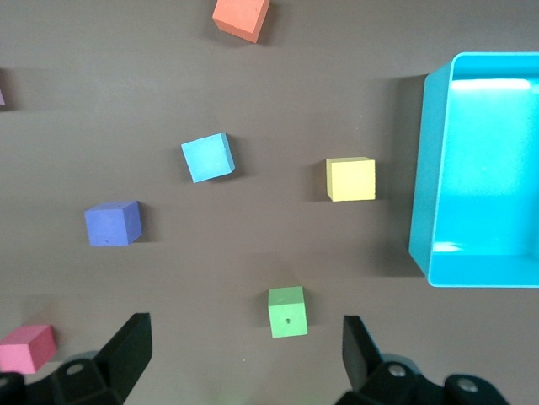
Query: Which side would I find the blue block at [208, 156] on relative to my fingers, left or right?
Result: Left, that's it.
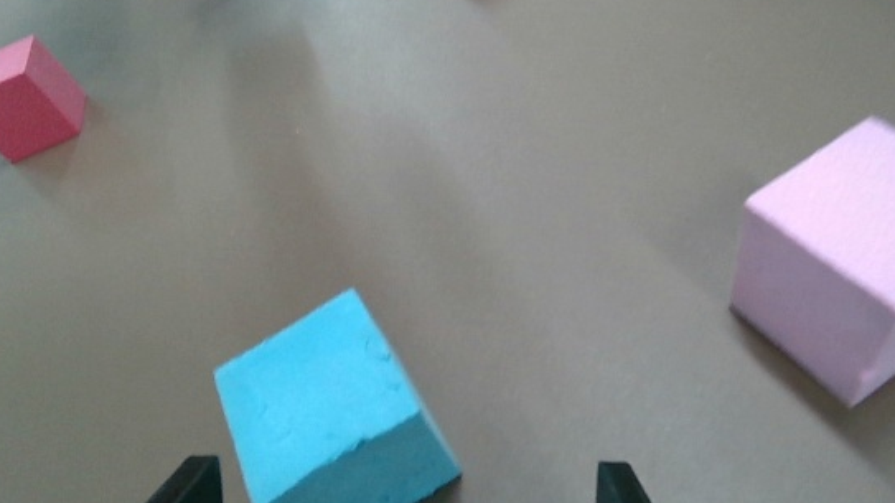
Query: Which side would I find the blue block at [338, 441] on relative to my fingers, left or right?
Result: Left, that's it.
